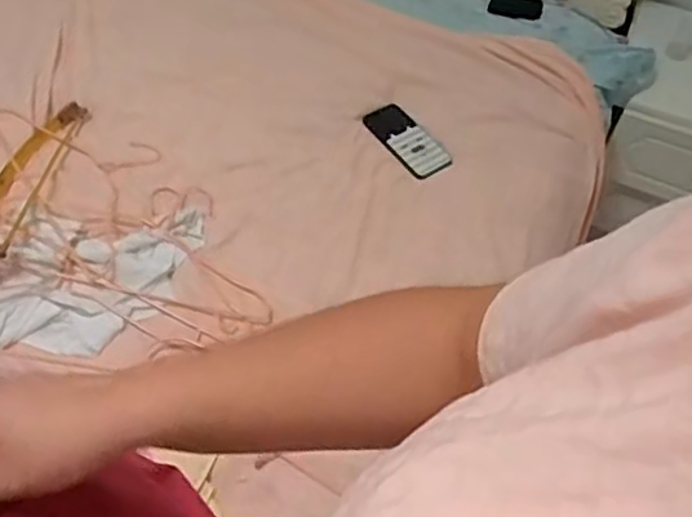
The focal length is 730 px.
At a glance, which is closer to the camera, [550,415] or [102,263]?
[550,415]

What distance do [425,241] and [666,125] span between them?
1.772 feet

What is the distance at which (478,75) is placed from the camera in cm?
120.1

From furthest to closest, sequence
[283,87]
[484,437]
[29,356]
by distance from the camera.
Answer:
1. [283,87]
2. [29,356]
3. [484,437]

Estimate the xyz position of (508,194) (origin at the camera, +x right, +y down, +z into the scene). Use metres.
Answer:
(0.253, -0.104, 1.142)

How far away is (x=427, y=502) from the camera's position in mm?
259

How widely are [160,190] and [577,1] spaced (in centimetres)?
87.9

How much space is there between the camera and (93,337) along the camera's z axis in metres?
0.923

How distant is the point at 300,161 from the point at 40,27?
0.500 m

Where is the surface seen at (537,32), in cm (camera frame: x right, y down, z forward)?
(34.3, -40.4, 126.2)

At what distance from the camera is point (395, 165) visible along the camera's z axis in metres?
1.140

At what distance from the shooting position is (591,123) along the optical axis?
1.211 meters

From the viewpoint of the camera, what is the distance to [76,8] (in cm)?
118.9

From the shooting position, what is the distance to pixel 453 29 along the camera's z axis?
1257 millimetres

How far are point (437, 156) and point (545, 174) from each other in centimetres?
17.6

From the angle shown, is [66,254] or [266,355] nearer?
[266,355]

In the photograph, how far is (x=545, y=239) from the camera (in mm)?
1124

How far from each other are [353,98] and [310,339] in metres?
0.833

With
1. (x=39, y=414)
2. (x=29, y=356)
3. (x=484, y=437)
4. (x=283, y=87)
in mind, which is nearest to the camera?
(x=484, y=437)

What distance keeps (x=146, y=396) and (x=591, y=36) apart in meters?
1.148

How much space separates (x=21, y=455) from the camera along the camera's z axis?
370 mm

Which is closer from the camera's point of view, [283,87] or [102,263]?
[102,263]

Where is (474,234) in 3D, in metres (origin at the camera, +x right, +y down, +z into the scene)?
(0.193, -0.041, 1.107)
